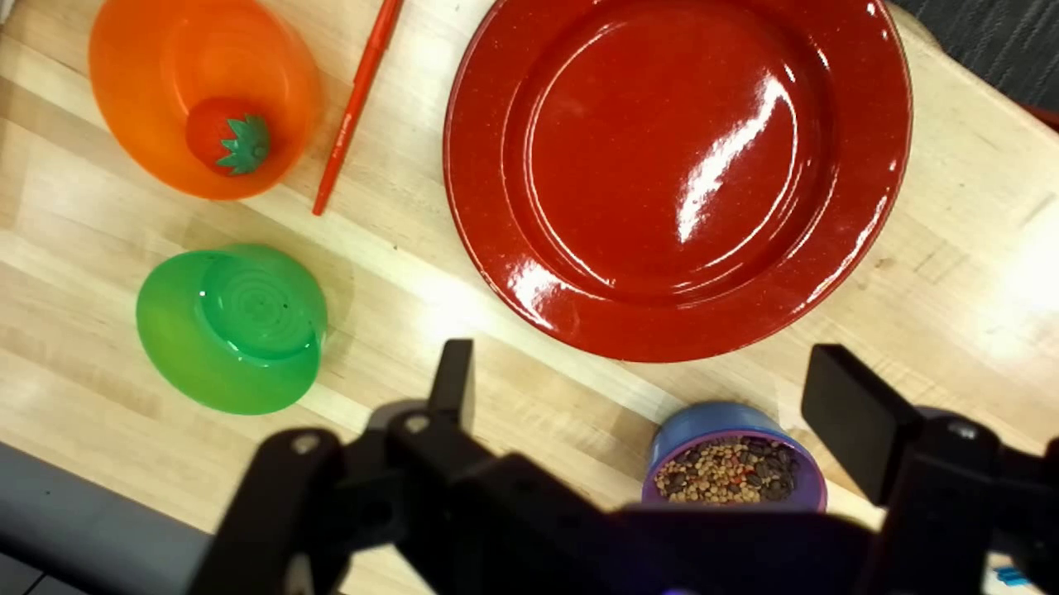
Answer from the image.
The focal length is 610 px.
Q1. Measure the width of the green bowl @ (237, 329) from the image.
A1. approx. 118 millimetres

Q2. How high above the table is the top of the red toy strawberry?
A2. approx. 44 millimetres

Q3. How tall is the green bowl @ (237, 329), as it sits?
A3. approx. 43 millimetres

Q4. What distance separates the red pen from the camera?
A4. approx. 348 millimetres

